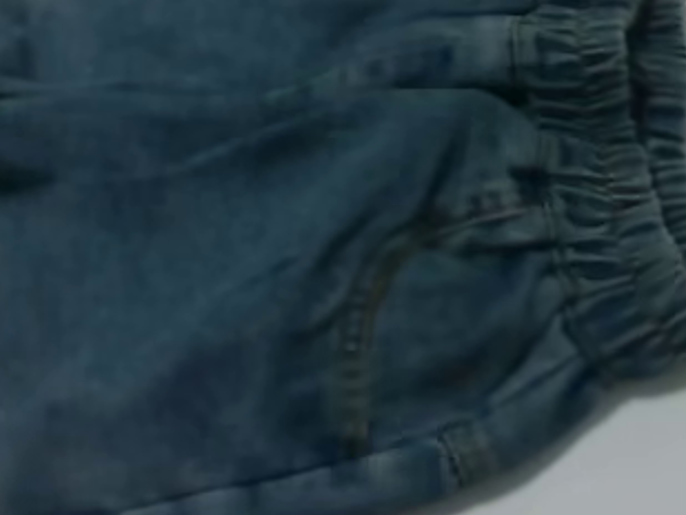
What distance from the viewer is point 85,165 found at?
486 mm

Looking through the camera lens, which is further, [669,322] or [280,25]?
[280,25]

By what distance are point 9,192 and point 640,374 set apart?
22.4 cm

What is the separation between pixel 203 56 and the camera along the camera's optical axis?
52.2 centimetres

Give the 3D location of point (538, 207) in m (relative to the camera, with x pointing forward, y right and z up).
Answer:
(0.457, 0.066, 0.017)

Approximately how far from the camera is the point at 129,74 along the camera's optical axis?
1.692 ft

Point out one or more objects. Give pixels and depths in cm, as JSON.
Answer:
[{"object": "waistband", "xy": [629, 176], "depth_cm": 46.8}]

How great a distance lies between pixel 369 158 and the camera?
45.5 cm

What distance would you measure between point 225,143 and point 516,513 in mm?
167

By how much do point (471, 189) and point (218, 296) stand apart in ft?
0.300

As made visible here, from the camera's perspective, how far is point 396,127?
1.518 ft

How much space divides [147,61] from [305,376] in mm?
161

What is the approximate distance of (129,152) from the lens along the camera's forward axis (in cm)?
48.6

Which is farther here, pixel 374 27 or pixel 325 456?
pixel 374 27

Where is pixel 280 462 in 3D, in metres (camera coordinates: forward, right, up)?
(0.413, -0.018, -0.061)

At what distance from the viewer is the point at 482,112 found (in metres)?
0.470

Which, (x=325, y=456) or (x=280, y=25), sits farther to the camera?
(x=280, y=25)

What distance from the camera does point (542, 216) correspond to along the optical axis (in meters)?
0.455
